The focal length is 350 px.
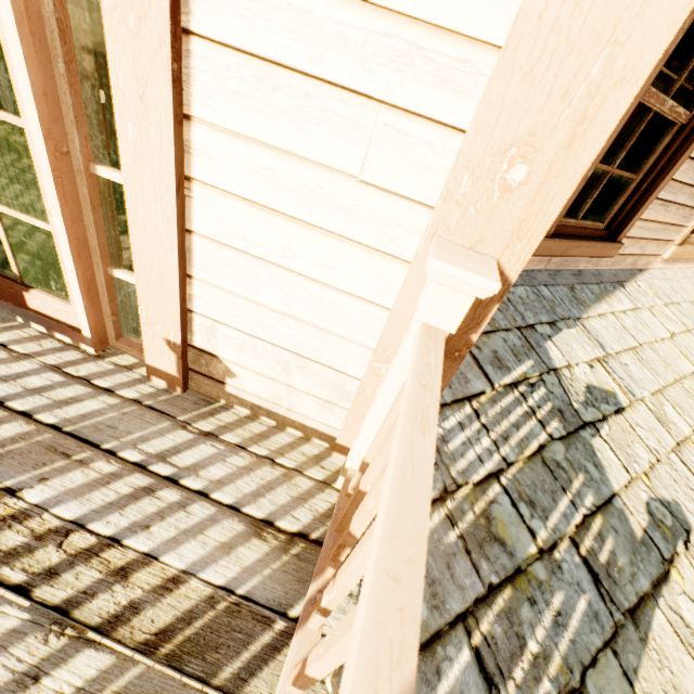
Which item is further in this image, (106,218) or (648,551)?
(648,551)

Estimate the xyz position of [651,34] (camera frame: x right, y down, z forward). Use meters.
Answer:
(0.54, -0.56, 0.62)

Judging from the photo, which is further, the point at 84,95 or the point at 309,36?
the point at 84,95

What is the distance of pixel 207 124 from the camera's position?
3.08 feet

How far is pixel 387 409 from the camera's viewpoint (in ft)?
3.64

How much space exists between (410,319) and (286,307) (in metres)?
0.43

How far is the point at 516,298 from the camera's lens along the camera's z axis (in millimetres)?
2279

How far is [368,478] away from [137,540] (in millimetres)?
803

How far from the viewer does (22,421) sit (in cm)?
130

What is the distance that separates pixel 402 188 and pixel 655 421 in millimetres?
2276

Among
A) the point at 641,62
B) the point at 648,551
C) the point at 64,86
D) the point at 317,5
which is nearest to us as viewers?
the point at 641,62

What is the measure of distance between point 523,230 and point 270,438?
124cm

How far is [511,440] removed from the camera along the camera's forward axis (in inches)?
60.7

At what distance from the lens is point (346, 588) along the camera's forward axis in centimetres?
72

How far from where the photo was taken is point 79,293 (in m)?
1.41

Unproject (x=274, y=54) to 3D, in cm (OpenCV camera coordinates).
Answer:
(-17, -68, 81)

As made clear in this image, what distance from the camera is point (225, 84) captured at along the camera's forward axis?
0.87m

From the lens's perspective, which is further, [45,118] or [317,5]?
[45,118]

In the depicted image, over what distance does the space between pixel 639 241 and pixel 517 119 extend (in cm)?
349

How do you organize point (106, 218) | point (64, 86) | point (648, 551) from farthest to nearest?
point (648, 551) > point (106, 218) > point (64, 86)

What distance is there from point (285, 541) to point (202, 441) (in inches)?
20.6

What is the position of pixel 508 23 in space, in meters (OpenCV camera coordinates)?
(0.32, -0.63, 0.68)

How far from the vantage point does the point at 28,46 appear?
0.95 meters
